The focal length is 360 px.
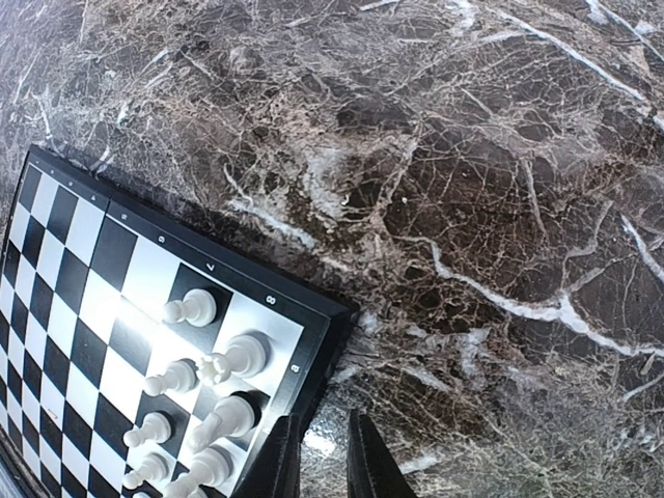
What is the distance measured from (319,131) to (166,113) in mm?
97

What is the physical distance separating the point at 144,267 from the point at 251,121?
0.287 feet

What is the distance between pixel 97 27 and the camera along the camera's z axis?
22.3cm

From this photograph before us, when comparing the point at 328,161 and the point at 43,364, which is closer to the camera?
the point at 328,161

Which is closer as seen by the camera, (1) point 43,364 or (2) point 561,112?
(2) point 561,112

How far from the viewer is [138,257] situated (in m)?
0.16

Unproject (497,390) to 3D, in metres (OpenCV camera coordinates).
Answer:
(0.070, 0.056, 0.122)

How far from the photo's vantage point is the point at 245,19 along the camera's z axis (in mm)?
171

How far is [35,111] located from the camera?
0.24 metres

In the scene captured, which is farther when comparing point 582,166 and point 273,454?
point 582,166

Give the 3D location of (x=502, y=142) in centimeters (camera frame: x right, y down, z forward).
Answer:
(7.3, -4.4, 12.8)

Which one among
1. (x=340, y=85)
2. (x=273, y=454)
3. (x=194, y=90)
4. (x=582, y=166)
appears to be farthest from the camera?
(x=194, y=90)

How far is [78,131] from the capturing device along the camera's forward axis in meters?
0.21

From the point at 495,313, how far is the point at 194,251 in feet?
0.42

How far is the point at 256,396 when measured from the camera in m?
0.14

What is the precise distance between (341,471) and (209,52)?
0.749 ft

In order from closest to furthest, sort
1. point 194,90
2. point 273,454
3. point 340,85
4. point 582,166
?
point 273,454
point 582,166
point 340,85
point 194,90

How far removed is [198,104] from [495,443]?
8.58 inches

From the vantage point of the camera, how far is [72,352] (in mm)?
174

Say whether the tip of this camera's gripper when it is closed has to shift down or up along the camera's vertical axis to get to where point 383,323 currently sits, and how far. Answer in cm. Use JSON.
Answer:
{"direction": "up", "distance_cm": 2.3}

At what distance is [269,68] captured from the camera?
0.533 ft

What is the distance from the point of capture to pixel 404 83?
14.2 cm

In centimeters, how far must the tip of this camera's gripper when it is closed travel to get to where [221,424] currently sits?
4.8

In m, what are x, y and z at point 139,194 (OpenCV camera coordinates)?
(-0.104, -0.032, 0.183)

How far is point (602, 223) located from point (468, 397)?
90 mm

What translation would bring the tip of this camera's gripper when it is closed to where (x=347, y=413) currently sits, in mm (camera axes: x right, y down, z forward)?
(10, 17, 47)

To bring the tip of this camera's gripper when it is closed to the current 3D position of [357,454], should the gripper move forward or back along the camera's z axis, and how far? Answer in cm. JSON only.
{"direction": "back", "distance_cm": 1.8}
